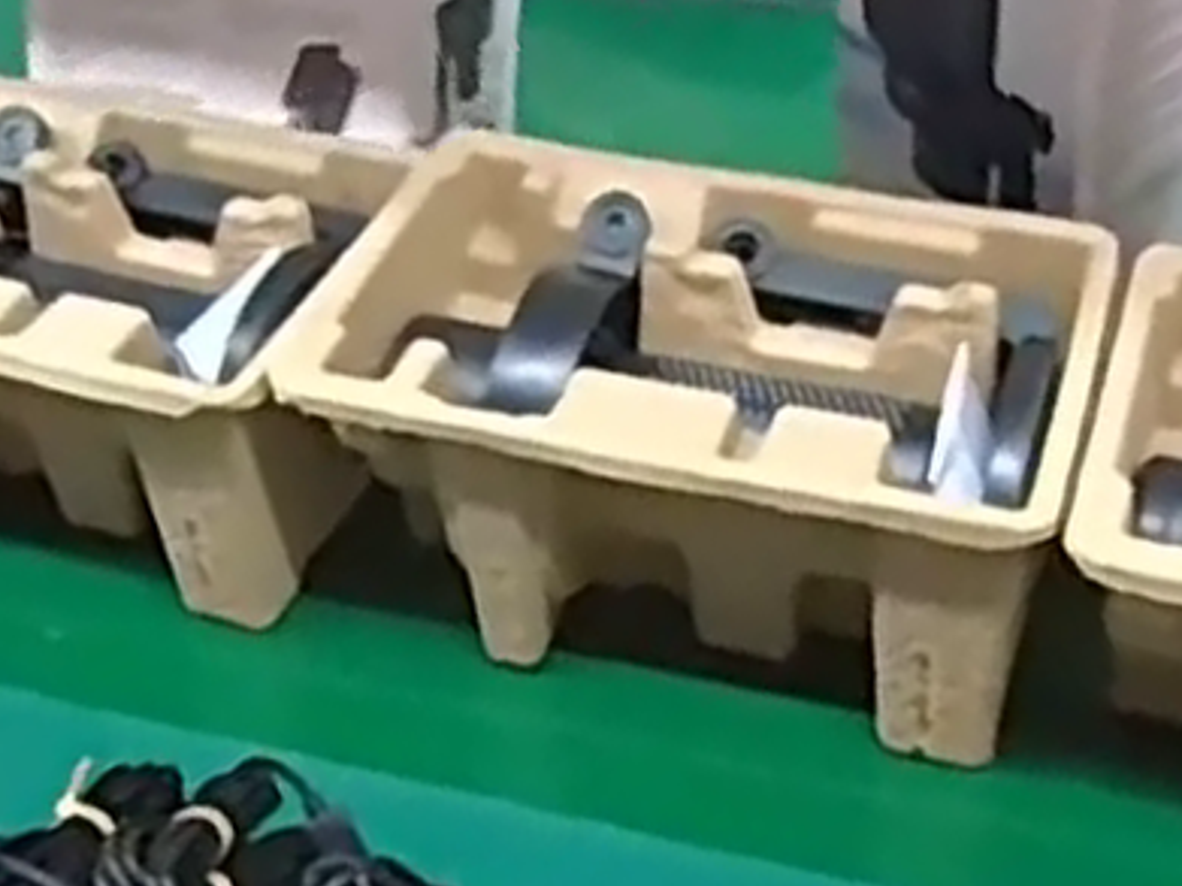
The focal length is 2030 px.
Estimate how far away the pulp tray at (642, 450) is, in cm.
63.6
